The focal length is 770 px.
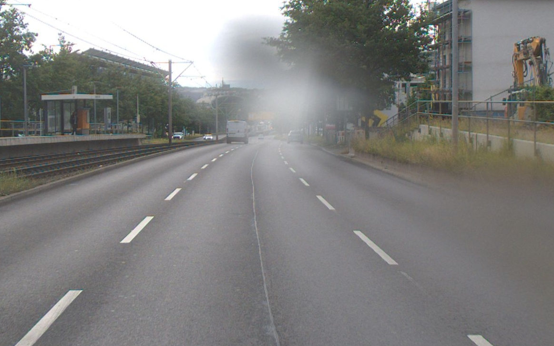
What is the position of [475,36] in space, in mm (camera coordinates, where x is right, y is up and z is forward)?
(15693, 10271, 60812)

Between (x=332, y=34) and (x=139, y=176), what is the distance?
23375 millimetres

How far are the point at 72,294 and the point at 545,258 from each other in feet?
19.7

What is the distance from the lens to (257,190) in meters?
19.8

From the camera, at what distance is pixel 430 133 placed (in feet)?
103

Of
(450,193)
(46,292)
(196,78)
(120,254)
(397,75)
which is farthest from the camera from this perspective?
(196,78)

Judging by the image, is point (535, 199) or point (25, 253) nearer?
point (25, 253)

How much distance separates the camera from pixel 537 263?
9616mm

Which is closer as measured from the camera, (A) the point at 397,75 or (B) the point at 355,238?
(B) the point at 355,238

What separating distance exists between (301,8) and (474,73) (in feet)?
57.4

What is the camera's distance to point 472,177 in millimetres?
18837

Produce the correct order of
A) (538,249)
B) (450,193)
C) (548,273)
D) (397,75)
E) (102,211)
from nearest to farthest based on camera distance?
(548,273)
(538,249)
(102,211)
(450,193)
(397,75)

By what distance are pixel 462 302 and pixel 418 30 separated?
36405 mm

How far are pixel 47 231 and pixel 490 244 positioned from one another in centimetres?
653

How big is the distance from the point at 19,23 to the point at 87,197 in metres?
62.6

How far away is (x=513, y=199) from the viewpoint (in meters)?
15.9

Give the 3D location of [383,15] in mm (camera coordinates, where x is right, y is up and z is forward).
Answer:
(5777, 8194, 41710)

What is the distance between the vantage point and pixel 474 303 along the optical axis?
23.9ft

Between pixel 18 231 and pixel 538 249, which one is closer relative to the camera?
pixel 538 249

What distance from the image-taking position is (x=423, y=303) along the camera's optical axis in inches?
284

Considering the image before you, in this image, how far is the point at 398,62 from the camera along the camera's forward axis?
1722 inches

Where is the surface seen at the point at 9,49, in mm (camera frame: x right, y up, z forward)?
(-25068, 10981, 70965)

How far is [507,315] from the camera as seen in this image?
6.77 m
